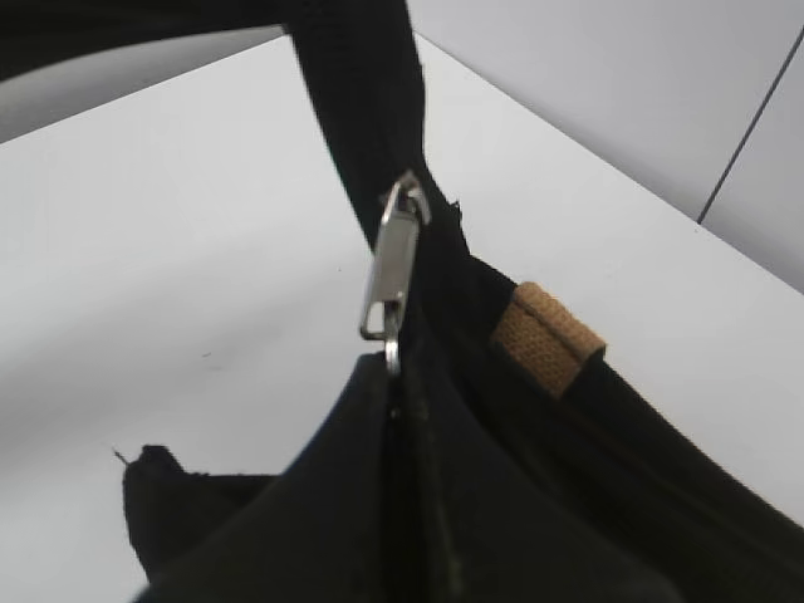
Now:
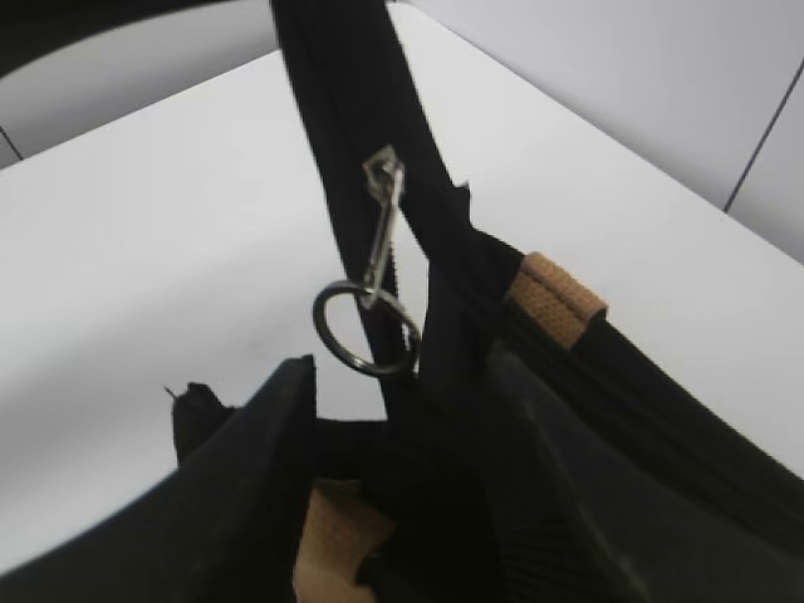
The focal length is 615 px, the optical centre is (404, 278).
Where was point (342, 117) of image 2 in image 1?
moved
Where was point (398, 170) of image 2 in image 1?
moved
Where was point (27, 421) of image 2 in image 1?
out of view
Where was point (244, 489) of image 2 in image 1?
on the gripper
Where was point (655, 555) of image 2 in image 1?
on the gripper
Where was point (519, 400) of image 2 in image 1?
on the gripper
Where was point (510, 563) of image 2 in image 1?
on the gripper
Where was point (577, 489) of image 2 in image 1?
on the gripper
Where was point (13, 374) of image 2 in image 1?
out of view
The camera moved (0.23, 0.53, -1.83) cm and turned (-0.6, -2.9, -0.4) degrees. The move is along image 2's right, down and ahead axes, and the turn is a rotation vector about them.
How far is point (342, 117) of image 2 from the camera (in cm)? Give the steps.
Same point in image 1: it moved, so can't triangulate
Depth by eye ≈ 11.1 cm
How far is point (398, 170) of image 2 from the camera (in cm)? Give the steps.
Same point in image 1: it moved, so can't triangulate
Depth by eye ≈ 11.7 cm
